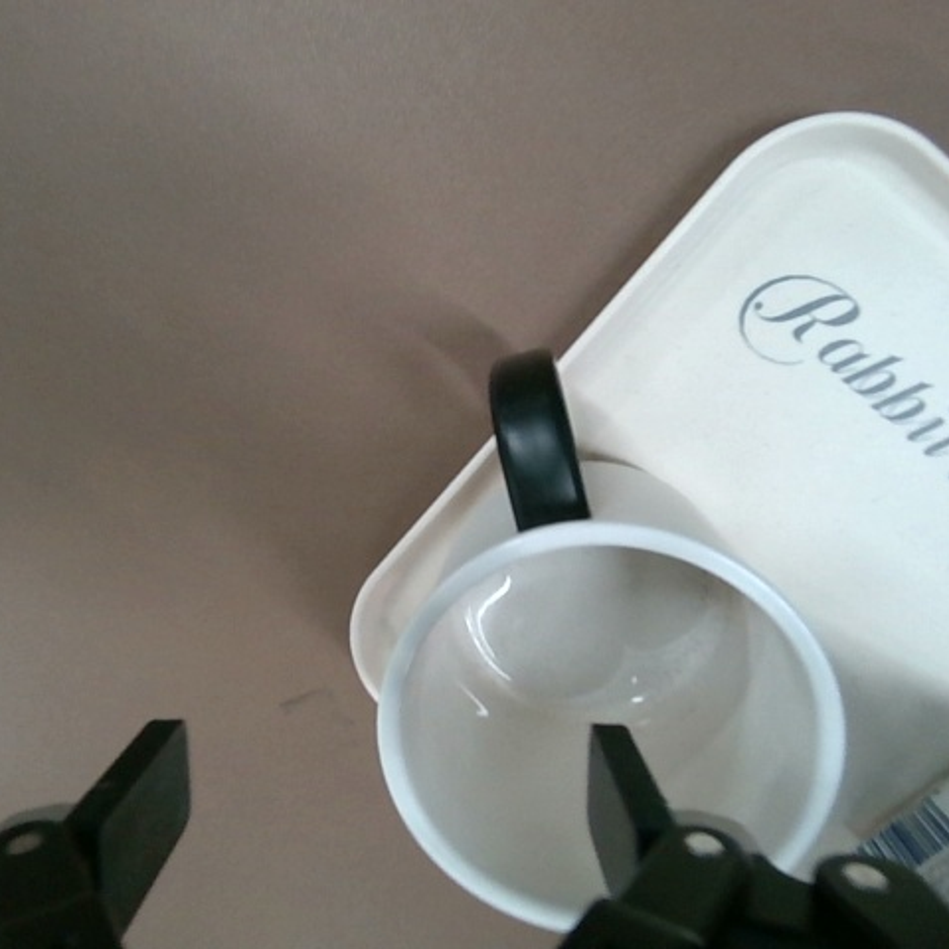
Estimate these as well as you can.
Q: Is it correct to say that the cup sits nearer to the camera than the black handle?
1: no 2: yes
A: 1
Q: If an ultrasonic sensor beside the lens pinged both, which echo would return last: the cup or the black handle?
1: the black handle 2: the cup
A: 2
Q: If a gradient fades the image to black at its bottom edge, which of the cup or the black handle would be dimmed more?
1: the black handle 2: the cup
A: 2
